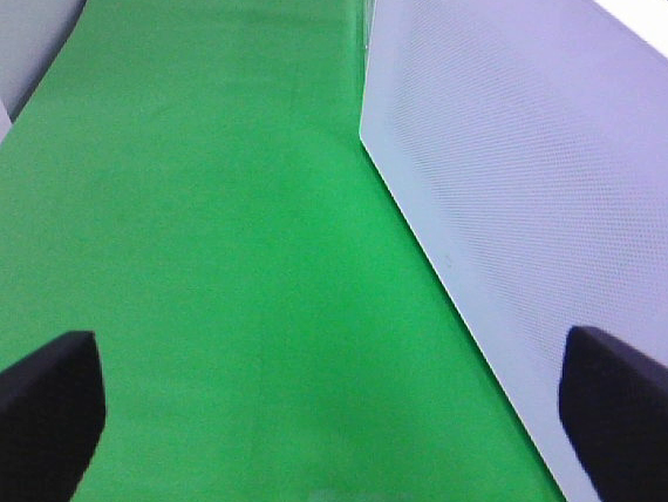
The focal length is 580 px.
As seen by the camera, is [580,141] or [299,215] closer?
[580,141]

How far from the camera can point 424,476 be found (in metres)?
0.365

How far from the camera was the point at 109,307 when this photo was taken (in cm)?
42.9

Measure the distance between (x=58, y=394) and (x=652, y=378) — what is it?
0.100 m

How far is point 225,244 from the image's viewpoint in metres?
0.471

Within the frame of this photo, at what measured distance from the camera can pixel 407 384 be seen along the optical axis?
40.2 cm

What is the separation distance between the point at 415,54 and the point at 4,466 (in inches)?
14.67

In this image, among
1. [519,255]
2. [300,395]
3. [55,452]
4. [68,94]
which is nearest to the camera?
[55,452]

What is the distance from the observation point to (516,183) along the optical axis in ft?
1.072

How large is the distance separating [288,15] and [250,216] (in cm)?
33.1

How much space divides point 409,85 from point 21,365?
14.53 inches

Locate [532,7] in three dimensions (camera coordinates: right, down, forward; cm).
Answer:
(9.7, -11.9, 27.8)

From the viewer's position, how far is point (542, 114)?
0.291 m

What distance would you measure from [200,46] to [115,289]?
33.4 cm

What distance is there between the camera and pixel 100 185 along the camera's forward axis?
0.506 meters

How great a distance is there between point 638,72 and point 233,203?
34.3 centimetres

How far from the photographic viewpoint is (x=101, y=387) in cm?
12.2

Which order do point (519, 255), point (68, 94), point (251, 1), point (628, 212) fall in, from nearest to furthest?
point (628, 212) < point (519, 255) < point (68, 94) < point (251, 1)

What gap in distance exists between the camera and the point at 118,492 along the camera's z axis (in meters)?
0.352

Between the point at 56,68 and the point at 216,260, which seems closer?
the point at 216,260

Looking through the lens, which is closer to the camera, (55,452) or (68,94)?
(55,452)

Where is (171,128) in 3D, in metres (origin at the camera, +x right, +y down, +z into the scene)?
(-0.158, -0.119, 0.559)

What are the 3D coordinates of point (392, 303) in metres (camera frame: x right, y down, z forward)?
(0.044, 0.040, 0.442)
